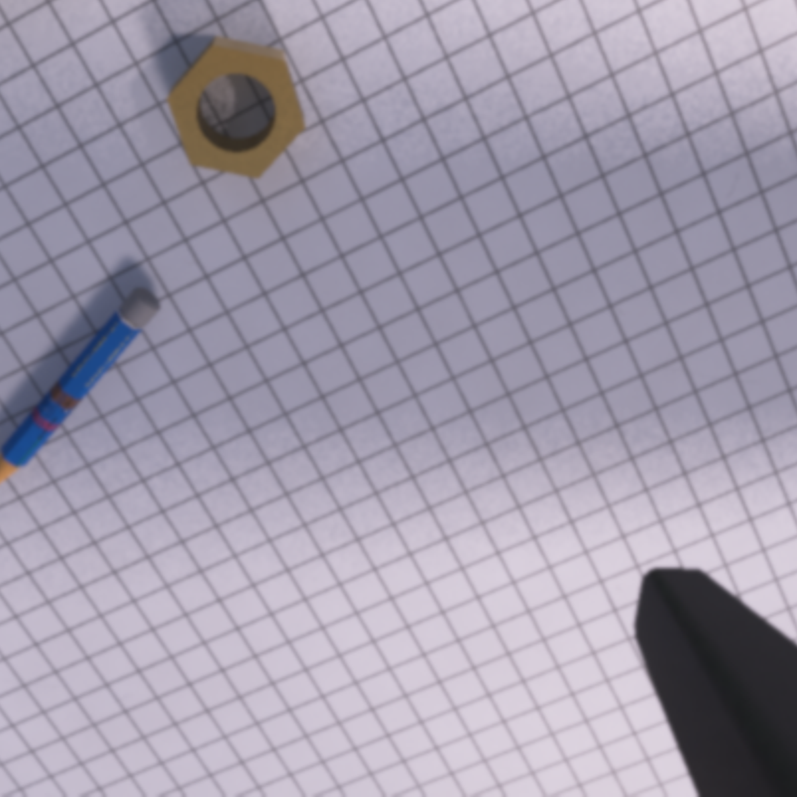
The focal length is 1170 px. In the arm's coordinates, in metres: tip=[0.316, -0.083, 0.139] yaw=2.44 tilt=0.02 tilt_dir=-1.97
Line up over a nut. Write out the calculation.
Nut: pixel (217, 143)
Spot straight below the gripper: (225, 162)
Offset right in the picture: about -0.002 m
Offset up in the picture: about 0.004 m
Picture right, in the arm's axes = (cos(yaw), sin(yaw)) = (cos(2.44), sin(2.44)) = (-0.764, 0.645)
Picture up, in the arm's axes = (-sin(yaw), cos(yaw)) = (-0.645, -0.764)
Move = offset right * picture right + offset up * picture up = -0.002 * (-0.764, 0.645) + 0.004 * (-0.645, -0.764) = (-0.001, -0.004) m
Target = tip + move = (0.316, -0.083) + (-0.001, -0.004) = (0.315, -0.087) m
Length of the move = sqrt((-0.001)^2 + (-0.004)^2) = 0.004 m
Lined up before moving (within 0.02 m)? 0.004 < 0.02, so yes
